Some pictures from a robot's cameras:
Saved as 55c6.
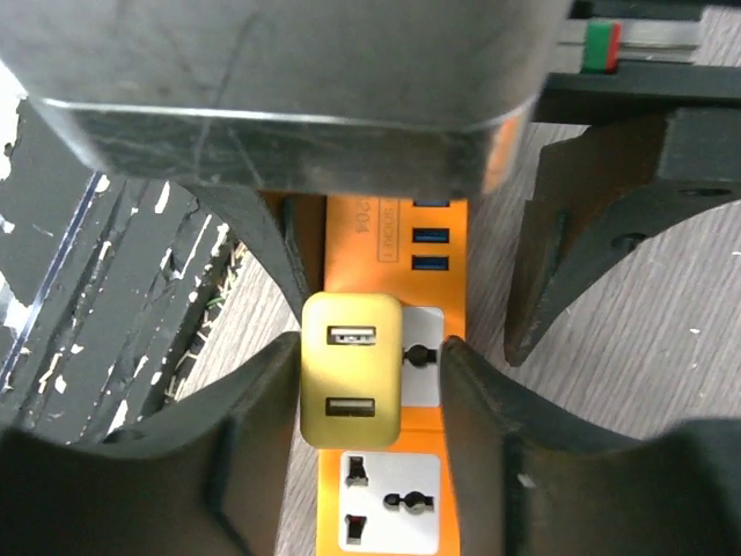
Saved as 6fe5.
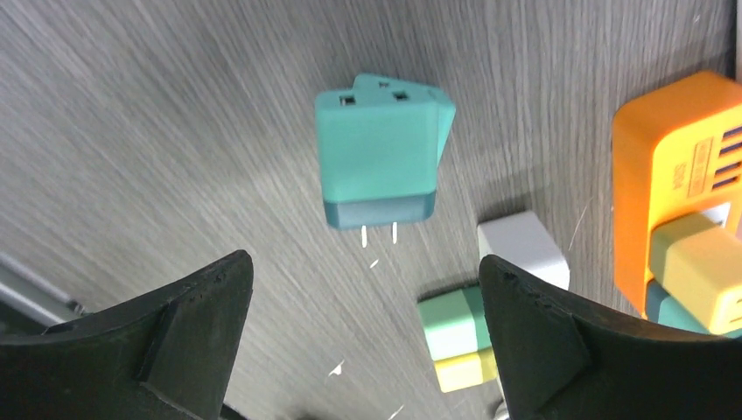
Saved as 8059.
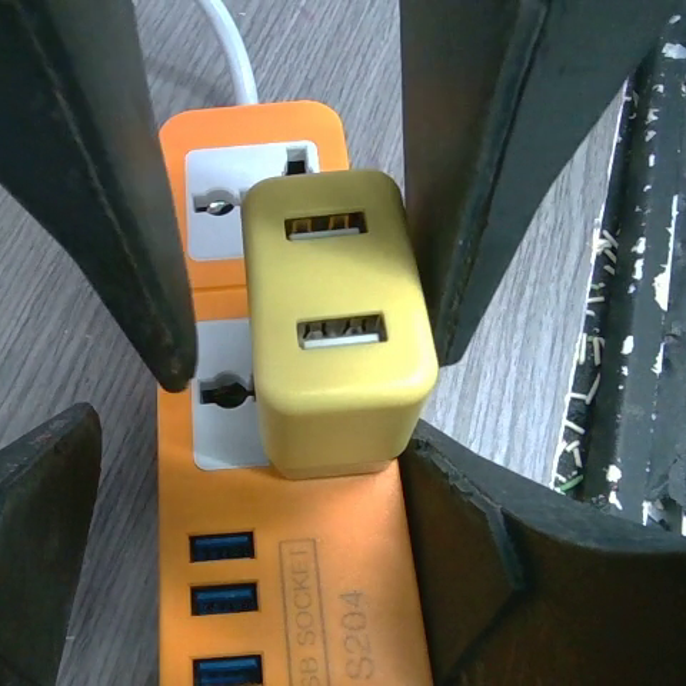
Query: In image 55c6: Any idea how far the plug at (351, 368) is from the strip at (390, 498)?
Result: 2.6 inches
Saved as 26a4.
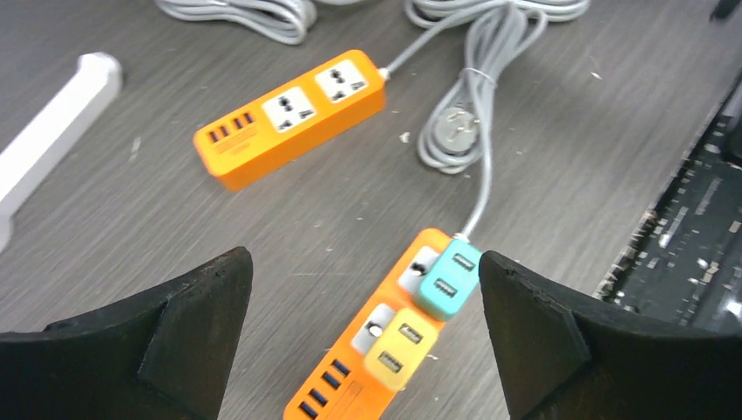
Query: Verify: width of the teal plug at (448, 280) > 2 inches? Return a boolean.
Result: false
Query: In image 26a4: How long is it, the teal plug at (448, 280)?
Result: It measures roughly 1.7 inches.
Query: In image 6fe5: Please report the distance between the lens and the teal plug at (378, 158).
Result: Roughly 5.0 inches from the viewpoint.
